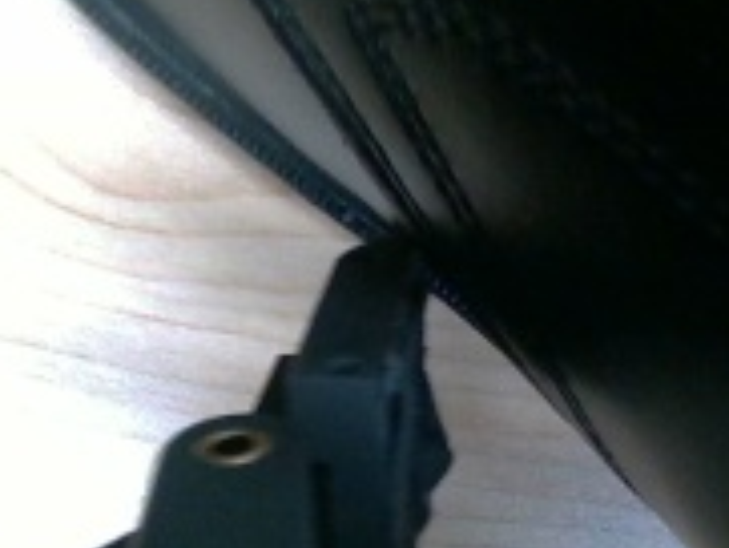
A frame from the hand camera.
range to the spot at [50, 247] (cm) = 13.6
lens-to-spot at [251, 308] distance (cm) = 13.9
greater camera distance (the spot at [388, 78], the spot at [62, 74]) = spot at [62, 74]
